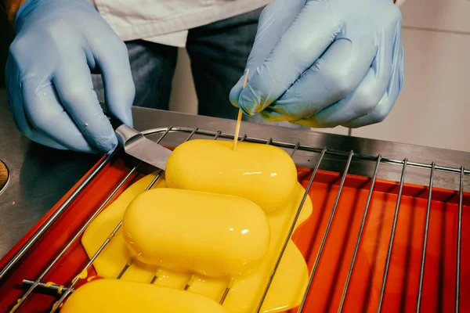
Determine whether the metal palette knife at [140, 145] or the glossy yellow dessert at [196, 232] is closer to the camera.
=> The glossy yellow dessert is closer.
Next: the wooden toothpick at [240, 115] or the point at [146, 63], which is closer to the camera?
=> Closer: the wooden toothpick at [240, 115]
Tell me the distance from the viewpoint to the point at [312, 9]. Roughly is fine.
=> That's 22 in.
How far is the point at [435, 212] from me, looking through this camera? Roughly is fine.
=> The depth is 22 in.
please estimate depth for the point at [420, 199]
Roughly is fine.
=> Maybe 22 in.
